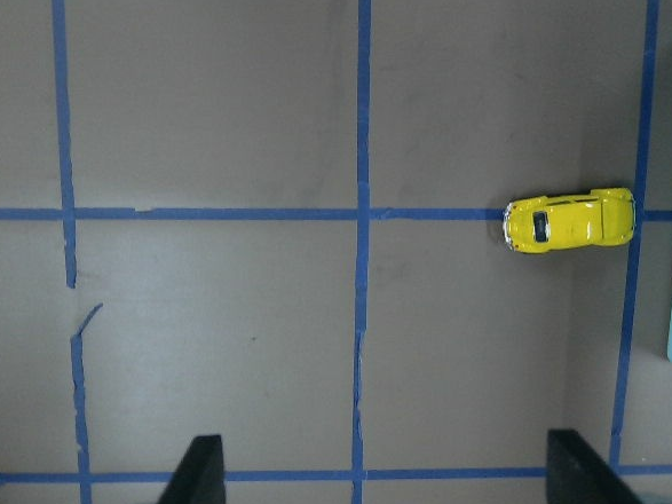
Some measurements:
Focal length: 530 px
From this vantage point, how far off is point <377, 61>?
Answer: About 17.1 in.
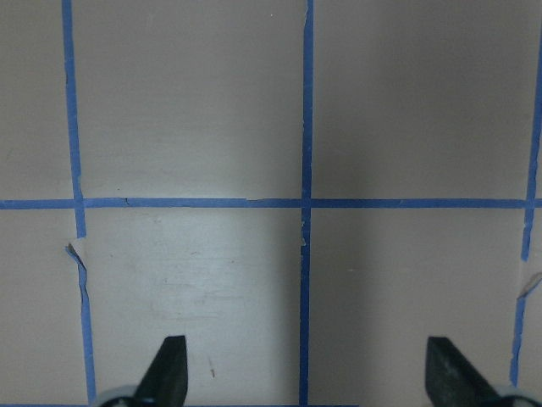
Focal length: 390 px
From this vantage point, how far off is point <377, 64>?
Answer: About 15.8 in.
